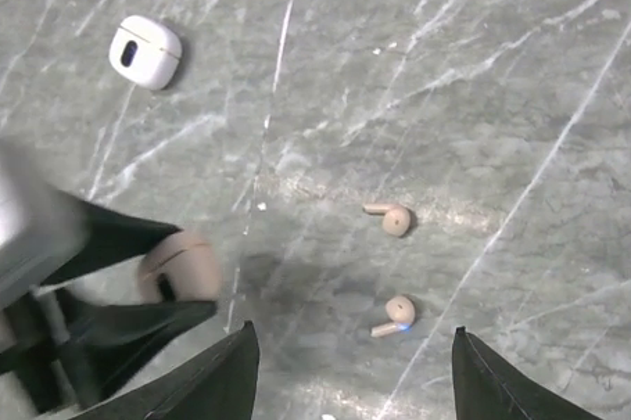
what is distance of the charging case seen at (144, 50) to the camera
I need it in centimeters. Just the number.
37.1
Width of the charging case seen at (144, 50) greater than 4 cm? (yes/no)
Yes
